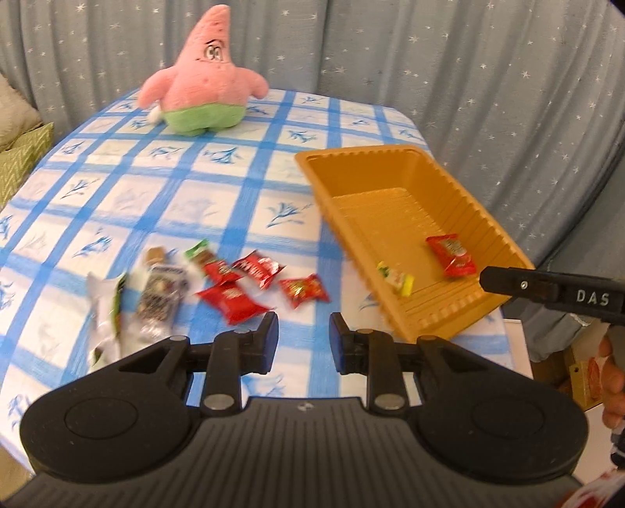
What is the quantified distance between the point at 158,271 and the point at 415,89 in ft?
2.60

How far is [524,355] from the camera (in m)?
0.71

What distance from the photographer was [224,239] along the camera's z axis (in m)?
0.34

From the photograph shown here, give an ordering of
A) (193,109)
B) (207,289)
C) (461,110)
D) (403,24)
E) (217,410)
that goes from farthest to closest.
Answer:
(461,110) → (403,24) → (193,109) → (207,289) → (217,410)

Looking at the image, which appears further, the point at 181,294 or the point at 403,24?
the point at 403,24

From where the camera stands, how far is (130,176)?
395mm

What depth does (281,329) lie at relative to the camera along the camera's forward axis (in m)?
0.27

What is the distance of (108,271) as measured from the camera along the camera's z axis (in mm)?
282

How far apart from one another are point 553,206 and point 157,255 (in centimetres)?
133.8

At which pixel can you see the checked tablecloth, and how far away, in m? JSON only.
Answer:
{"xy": [156, 188], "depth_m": 0.386}

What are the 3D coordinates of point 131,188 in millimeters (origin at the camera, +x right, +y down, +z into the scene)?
(-262, -89, 379)

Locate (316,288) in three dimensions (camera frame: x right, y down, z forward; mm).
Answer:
(12, 41, 295)

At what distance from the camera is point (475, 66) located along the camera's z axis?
63.7 centimetres

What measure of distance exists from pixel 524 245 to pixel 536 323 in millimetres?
358

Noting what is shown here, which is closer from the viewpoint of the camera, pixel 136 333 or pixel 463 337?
pixel 136 333

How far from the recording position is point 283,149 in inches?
19.12

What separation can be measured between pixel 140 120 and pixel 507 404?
2.323ft

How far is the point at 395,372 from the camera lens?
72mm
